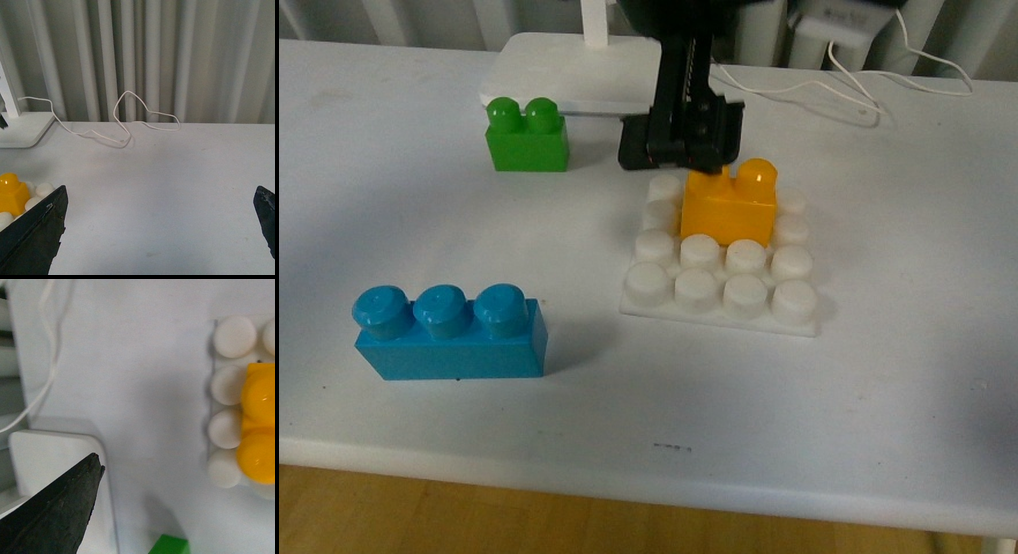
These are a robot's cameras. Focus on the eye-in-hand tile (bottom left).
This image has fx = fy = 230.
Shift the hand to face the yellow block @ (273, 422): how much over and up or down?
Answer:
4.3 cm to the right, then 0.7 cm up
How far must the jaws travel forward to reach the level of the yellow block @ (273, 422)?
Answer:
2.1 cm
